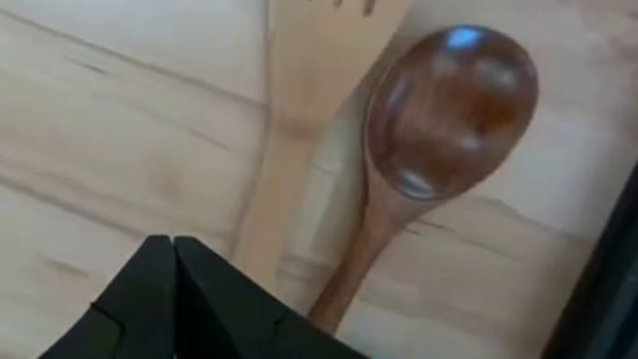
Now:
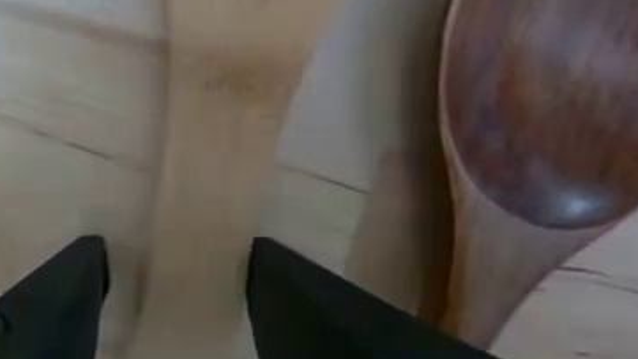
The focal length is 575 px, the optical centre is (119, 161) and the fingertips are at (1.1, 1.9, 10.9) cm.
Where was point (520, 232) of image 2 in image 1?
[399, 199]
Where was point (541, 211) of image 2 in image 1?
[410, 191]
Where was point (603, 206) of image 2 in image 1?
[440, 192]
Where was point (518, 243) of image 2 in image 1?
[398, 203]
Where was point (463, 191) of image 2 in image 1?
[373, 177]
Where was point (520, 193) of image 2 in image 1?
[400, 182]
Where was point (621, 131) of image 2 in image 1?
[446, 161]
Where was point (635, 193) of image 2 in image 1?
[457, 189]
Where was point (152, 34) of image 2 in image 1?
[262, 101]
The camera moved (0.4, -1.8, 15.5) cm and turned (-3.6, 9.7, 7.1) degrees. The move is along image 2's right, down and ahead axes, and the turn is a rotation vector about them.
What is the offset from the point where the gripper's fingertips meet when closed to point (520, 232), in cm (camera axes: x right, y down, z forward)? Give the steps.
Match in image 1: (399, 199)
Lens distortion: small
Corrected for the turn = (399, 199) rotated by (3.6, -9.7, -7.1) degrees = (287, 135)
Shift in x = 287 − 520 = -233 px
Pixels from centre = 287 − 119 = 168 px
Depth = (focal length × move right − pixels from centre × move ahead) / shift = (575 × 0.4 − 168 × 15.5) / (-233) = (230 − 2604) / (-233) = -2374 / (-233) = 10.2 cm
Right of the camera = (x − centre x) × depth / focal length = (520 − 119) × 10.2 / 575 = 7.1 cm
Down from the camera = (y − centre y) × depth / focal length = (232 − 161) × 10.2 / 575 = 1.3 cm
From the fingertips = (right, down, depth) − fingertips = (7.1, 1.3, 10.2) − (1.1, 1.9, 10.9) = (6.0, -0.6, -0.7) cm
Would closing now pinch that exact spot? no
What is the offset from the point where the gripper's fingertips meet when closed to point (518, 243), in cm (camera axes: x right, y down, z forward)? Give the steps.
Match in image 1: (398, 203)
Lens distortion: small
Corrected for the turn = (398, 203) rotated by (3.6, -9.7, -7.1) degrees = (287, 139)
Shift in x = 287 − 518 = -231 px
Pixels from centre = 287 − 119 = 168 px
Depth = (focal length × move right − pixels from centre × move ahead) / shift = (575 × 0.4 − 168 × 15.5) / (-231) = (230 − 2604) / (-231) = -2374 / (-231) = 10.3 cm
Right of the camera = (x − centre x) × depth / focal length = (518 − 119) × 10.3 / 575 = 7.1 cm
Down from the camera = (y − centre y) × depth / focal length = (243 − 161) × 10.3 / 575 = 1.5 cm
From the fingertips = (right, down, depth) − fingertips = (7.1, 1.5, 10.3) − (1.1, 1.9, 10.9) = (6.0, -0.4, -0.6) cm
Would closing now pinch that exact spot? no
